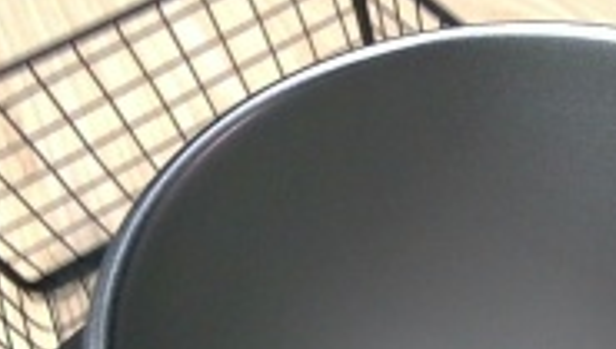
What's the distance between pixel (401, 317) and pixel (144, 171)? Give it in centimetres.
It comes to 21.0 centimetres.
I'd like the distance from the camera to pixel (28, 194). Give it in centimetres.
I'd estimate 30.4 centimetres.
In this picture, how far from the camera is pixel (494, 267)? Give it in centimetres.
That's 9.9 centimetres.
